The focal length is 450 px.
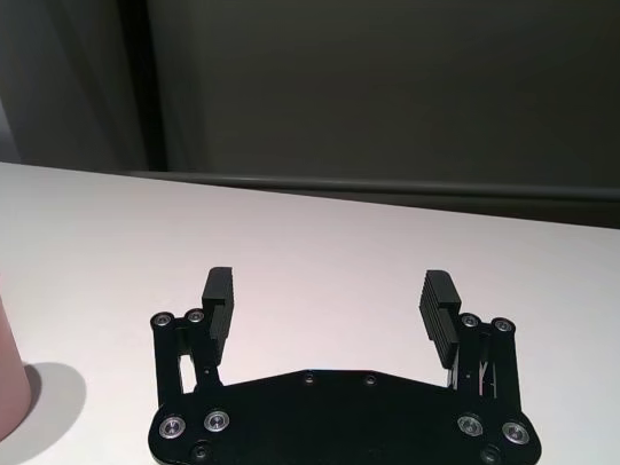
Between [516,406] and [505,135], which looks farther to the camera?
[505,135]

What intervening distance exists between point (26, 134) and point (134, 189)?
26.3cm

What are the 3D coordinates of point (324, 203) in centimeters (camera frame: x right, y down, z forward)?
(1.5, -3.0, 46.3)

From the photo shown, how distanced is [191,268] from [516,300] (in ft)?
0.827

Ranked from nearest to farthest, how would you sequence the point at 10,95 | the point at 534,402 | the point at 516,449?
the point at 516,449
the point at 534,402
the point at 10,95

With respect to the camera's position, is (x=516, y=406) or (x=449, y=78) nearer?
(x=516, y=406)

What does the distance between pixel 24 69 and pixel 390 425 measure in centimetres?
70.6

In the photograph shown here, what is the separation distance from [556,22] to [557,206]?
360mm

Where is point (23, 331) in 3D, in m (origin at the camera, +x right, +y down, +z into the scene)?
(-0.196, 0.068, 0.302)

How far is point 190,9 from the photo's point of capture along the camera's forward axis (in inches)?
32.44

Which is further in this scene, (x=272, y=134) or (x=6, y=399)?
(x=272, y=134)

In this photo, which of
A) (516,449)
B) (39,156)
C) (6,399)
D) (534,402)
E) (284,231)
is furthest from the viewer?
(39,156)

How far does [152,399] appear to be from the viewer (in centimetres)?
26.0

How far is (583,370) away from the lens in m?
0.283

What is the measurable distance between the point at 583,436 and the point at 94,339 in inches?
11.74

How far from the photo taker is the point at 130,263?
1.217 feet

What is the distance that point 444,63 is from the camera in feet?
2.741

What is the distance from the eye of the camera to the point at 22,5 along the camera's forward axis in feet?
1.956

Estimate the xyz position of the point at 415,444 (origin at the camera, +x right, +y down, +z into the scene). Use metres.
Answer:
(0.023, 0.046, 0.099)

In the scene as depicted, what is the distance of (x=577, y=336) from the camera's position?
1.011ft

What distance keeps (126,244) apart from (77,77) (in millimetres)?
487

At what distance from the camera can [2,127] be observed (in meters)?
0.588

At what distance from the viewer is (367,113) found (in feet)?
2.942
